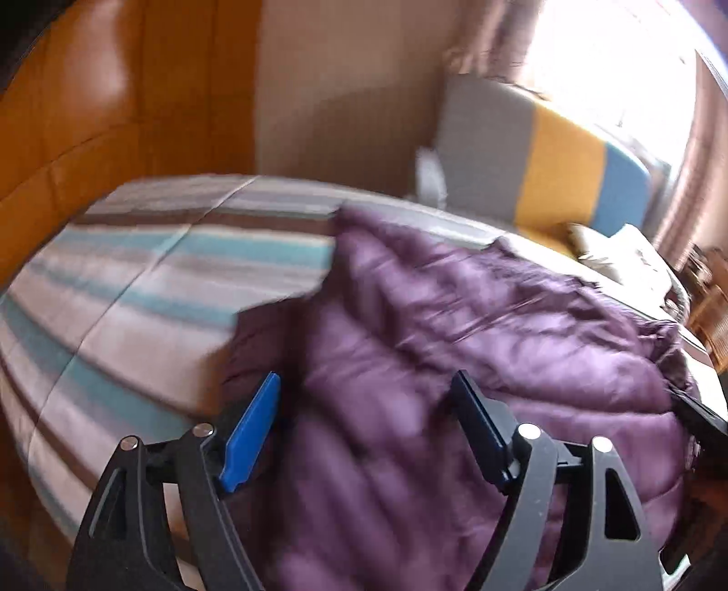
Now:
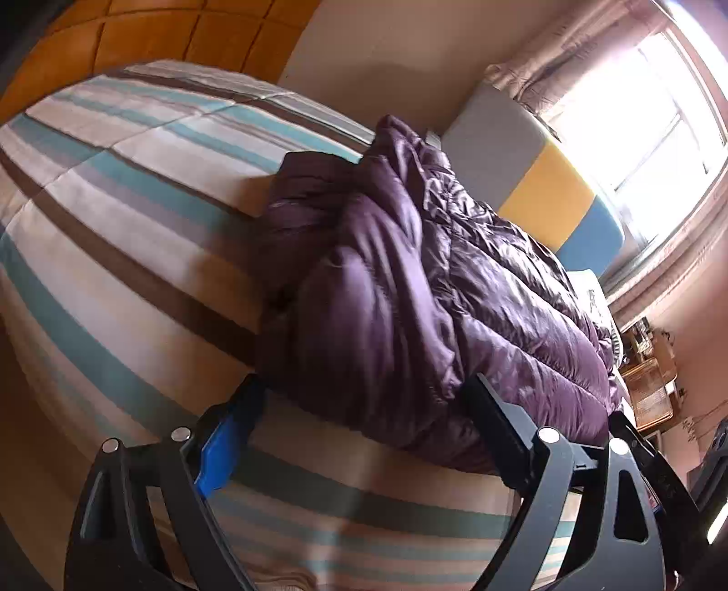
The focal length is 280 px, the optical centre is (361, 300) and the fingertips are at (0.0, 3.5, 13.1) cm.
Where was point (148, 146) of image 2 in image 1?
[110, 337]
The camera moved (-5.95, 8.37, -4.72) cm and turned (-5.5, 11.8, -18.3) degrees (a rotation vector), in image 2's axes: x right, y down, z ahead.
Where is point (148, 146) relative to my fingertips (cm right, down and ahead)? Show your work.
Same point in image 1: (110, 337)
Lens distortion: too large to triangulate
Depth ≈ 16.8 cm
Right of the camera ≈ -19.4 cm
Down from the camera ≈ -14.0 cm
From the fingertips = (right, down, depth) − fingertips = (-19.4, -14.0, 16.8) − (0.0, 3.5, 13.1) = (-19.4, -17.5, 3.7) cm
Would closing now pinch that exact spot? no
